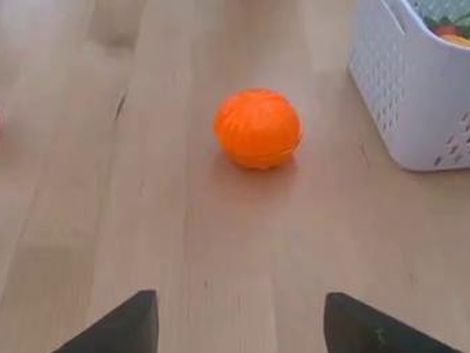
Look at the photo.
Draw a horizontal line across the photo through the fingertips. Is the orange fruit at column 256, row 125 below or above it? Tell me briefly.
In the photo, the orange fruit at column 256, row 125 is above the fingertips.
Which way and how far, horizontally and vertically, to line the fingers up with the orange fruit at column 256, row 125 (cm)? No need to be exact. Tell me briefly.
Translate 2 centimeters to the right and 3 centimeters up.
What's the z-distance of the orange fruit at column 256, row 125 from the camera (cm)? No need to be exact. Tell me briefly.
That's 26 centimeters.
